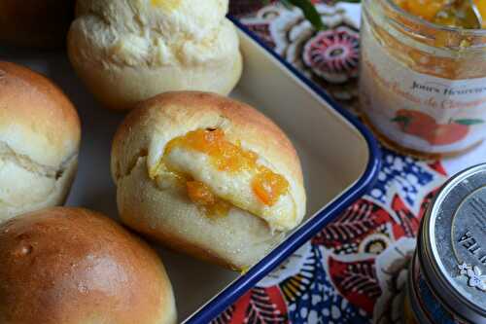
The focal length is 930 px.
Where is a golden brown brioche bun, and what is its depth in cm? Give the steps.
Pixel: (172, 198)
Edges: (118, 130), (293, 228)
Size in the image = sqrt((293 - 118)^2 + (228 - 130)^2) = 201 px
True size ≈ 8.0 cm
Distance = focal length * true size / size in the image = 930 * 8.0 / 201 = 37.0 cm
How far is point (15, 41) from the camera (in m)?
0.46
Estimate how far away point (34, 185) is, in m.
0.38
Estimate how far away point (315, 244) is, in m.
0.42
